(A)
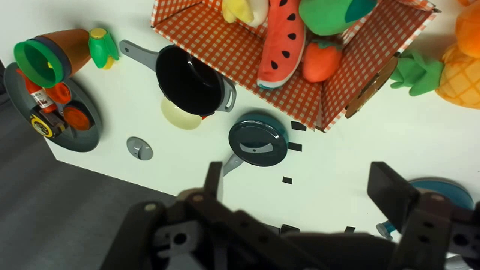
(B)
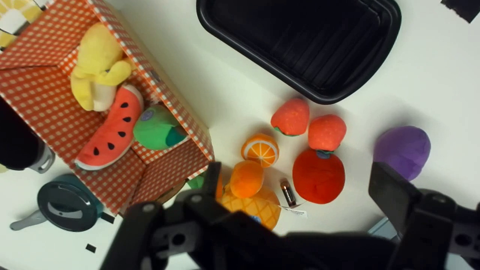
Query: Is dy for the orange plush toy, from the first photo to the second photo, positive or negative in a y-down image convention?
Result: Positive
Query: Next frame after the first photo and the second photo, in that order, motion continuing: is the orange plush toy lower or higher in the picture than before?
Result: Lower
